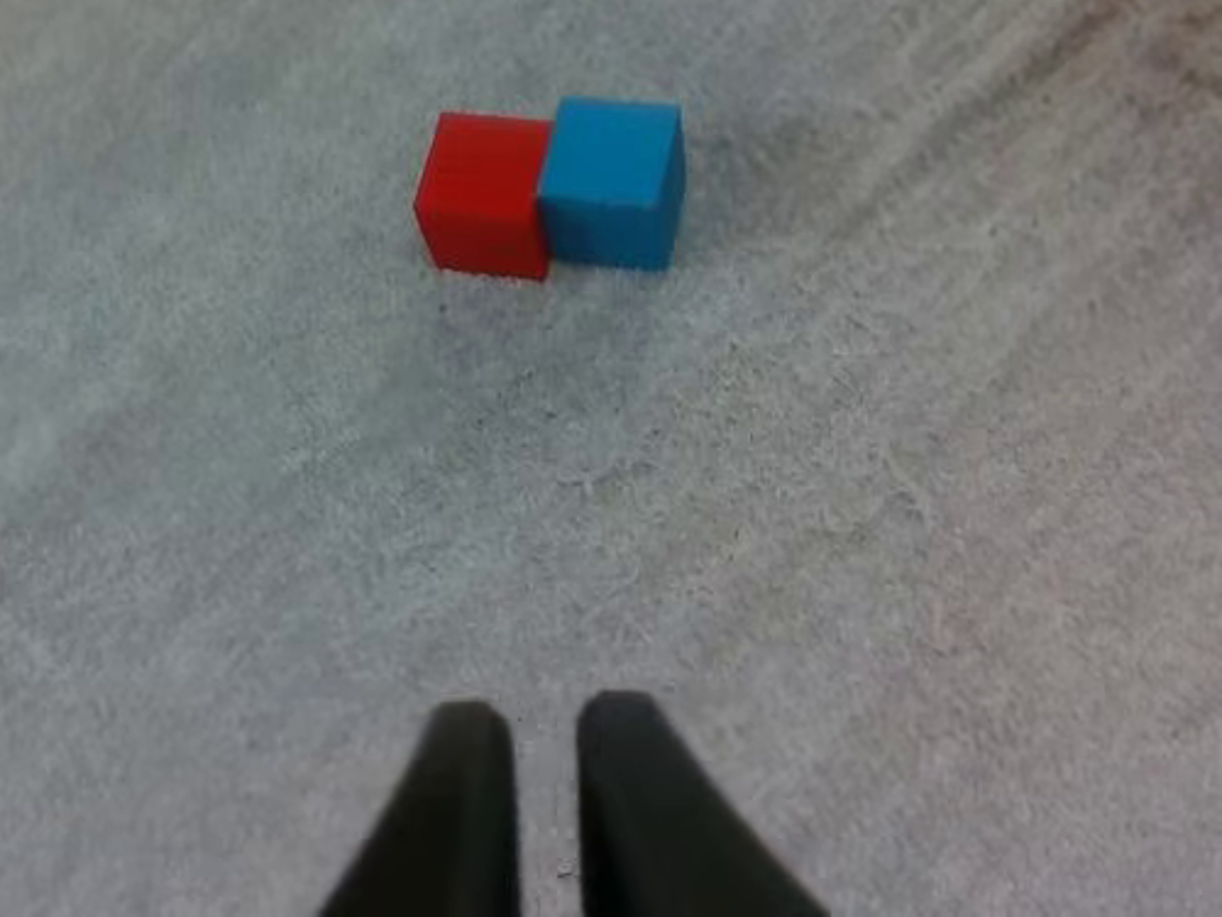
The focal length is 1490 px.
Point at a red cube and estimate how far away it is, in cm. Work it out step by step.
Pixel: (475, 206)
Edge pixels: (479, 272), (491, 116)
Size in pixels = √((491 - 479)² + (272 - 116)²) = 156 px
Physical size ≈ 5.3 cm
Depth = focal length × physical size / size in pixels = 1490 × 5.3 / 156 = 50.6 cm
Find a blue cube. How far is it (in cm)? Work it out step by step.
Pixel: (612, 184)
Edge pixels: (606, 265), (617, 104)
Size in pixels = √((617 - 606)² + (265 - 104)²) = 161 px
Physical size ≈ 5.3 cm
Depth = focal length × physical size / size in pixels = 1490 × 5.3 / 161 = 49.0 cm
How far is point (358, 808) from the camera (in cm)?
42.8
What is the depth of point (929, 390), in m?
0.457
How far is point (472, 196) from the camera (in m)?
0.466
